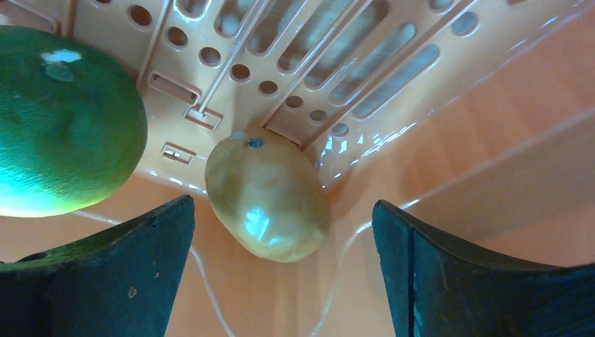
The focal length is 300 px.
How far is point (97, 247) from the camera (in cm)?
8.3
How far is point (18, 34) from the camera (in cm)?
10.8
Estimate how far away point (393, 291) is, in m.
0.11
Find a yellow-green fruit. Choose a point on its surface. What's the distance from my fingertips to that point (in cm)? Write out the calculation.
Where the fingertips would meet: pixel (282, 203), depth ≈ 14.9 cm
Yellow-green fruit: pixel (73, 119), depth ≈ 10.8 cm
Ahead = object depth - fingertip depth = 10.8 - 14.9 = -4.1 cm
Right of the fingertips ≈ -7.4 cm
Down from the fingertips ≈ -3.5 cm
Total distance = √(ahead² + right² + down²) = √((-4.1)² + (-7.4)² + (-3.5)²) = 9.2 cm
